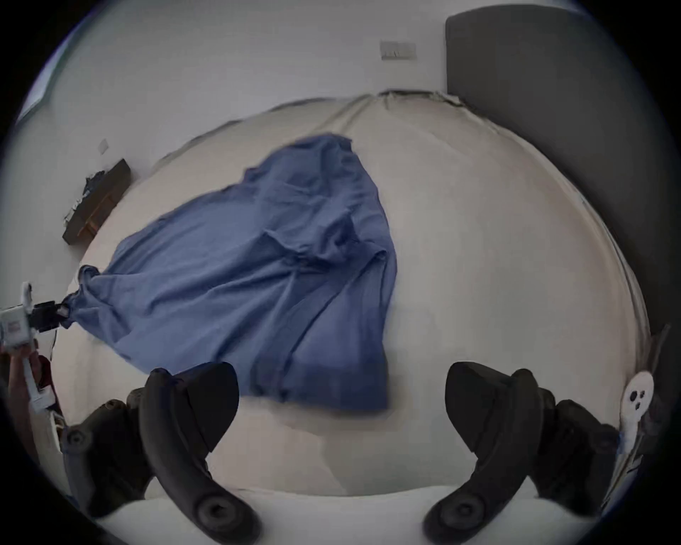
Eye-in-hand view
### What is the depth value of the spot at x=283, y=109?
74.0 cm

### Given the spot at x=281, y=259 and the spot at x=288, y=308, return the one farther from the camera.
the spot at x=281, y=259

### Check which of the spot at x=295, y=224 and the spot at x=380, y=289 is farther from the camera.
the spot at x=295, y=224

